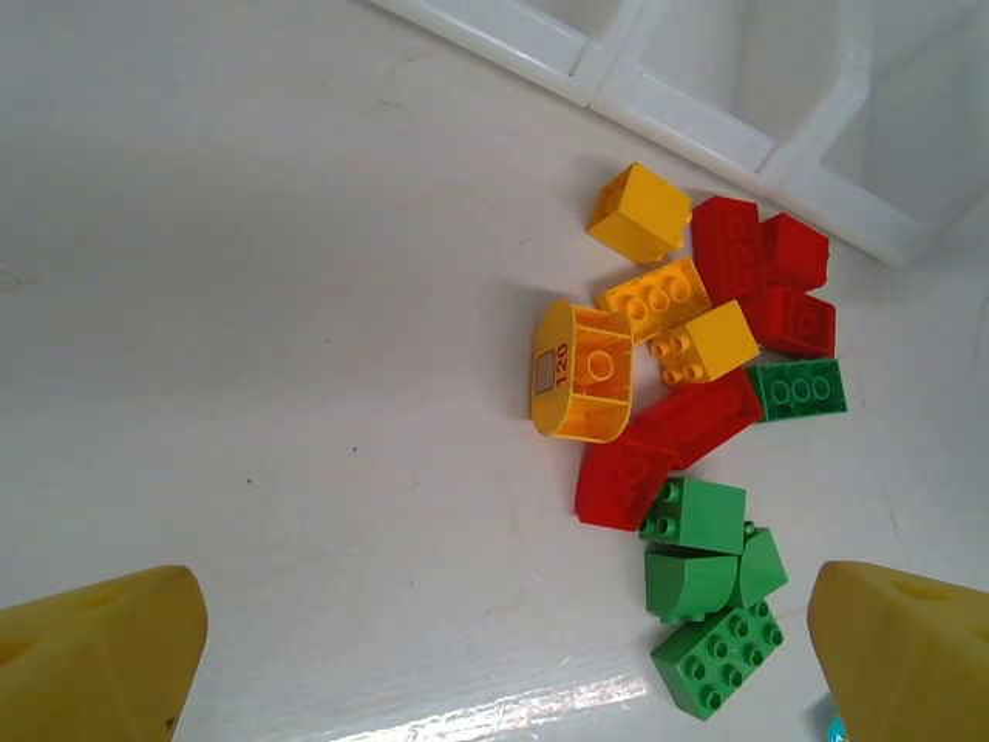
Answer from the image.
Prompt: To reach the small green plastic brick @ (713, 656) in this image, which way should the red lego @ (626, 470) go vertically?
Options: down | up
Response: down

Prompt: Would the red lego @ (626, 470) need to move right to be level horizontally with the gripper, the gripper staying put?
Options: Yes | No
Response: No

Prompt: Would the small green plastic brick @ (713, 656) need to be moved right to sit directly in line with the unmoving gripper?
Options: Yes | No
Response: No

